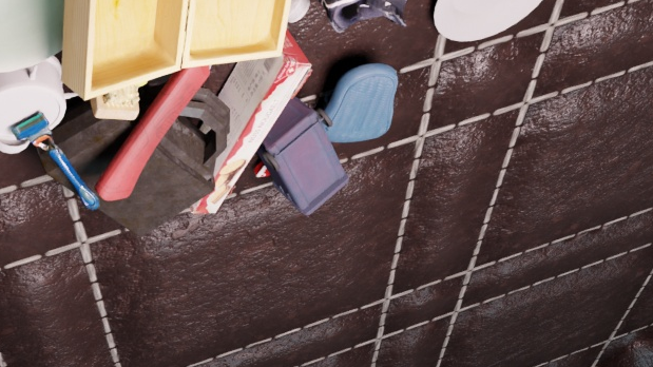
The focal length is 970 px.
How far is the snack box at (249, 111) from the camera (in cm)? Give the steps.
Edges: (300, 47), (191, 211)
True span across the view ~ 24.7 cm
Span in pixels = sqrt((300 - 191)**2 + (211 - 47)**2) = 197 px
Depth = focal length * true span / span in pixels = 970 * 24.7 / 197 = 121.6 cm
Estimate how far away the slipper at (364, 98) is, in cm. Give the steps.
Edges: (360, 65), (360, 141)
True span across the view ~ 10.2 cm
Span in pixels = 141 - 65 = 76 px
Depth = focal length * true span / span in pixels = 970 * 10.2 / 76 = 130.2 cm
